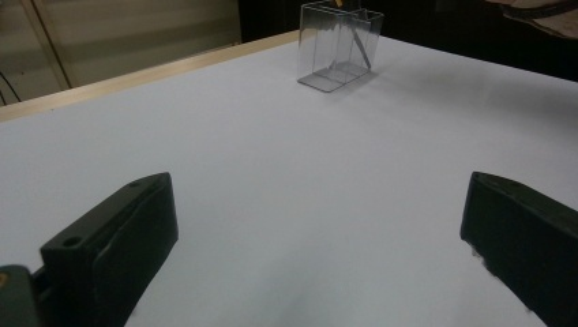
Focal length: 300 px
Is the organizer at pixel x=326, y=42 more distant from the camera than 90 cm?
No
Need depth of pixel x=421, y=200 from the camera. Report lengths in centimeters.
25 cm
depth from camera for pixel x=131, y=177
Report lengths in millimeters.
249 mm
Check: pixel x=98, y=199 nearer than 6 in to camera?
No
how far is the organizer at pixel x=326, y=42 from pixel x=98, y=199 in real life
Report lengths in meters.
0.30 m
